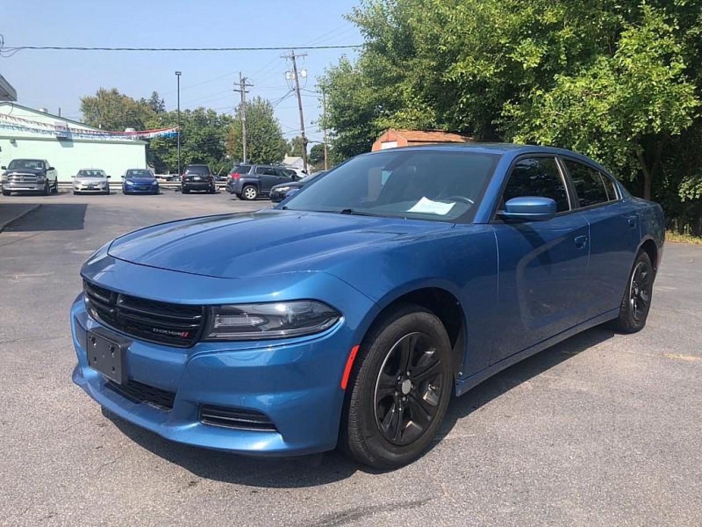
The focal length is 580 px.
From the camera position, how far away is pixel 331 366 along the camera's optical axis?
234 cm

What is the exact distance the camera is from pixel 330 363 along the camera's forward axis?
2338mm

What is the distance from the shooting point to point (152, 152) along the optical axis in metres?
79.5

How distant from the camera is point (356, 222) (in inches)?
126

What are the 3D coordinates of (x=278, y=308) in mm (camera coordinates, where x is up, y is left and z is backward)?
(-181, 292, -2309)

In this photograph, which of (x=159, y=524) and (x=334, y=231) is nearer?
(x=159, y=524)

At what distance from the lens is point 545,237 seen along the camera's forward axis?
142 inches

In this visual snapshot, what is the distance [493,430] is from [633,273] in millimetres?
2515

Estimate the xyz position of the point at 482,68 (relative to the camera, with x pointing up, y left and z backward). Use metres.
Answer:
(4.47, -3.01, -13.19)

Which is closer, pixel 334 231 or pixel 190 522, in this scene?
pixel 190 522

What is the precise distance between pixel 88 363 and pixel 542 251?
2.62 m

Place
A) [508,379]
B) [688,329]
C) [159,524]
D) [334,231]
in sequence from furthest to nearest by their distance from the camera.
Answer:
[688,329] → [508,379] → [334,231] → [159,524]

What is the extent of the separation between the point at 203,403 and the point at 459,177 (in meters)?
2.13

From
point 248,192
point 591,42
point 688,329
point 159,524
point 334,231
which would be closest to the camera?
point 159,524

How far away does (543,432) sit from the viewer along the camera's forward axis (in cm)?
316

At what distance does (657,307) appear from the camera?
620 centimetres

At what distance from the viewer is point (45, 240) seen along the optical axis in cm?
1087

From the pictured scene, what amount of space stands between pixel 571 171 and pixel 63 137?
144 feet

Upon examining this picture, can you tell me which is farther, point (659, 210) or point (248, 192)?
point (248, 192)

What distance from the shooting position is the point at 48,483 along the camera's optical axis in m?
2.55

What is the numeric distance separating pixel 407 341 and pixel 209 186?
1201 inches

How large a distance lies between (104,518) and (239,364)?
0.83 meters

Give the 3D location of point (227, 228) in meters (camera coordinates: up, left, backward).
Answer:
(0.20, 0.69, -3.21)
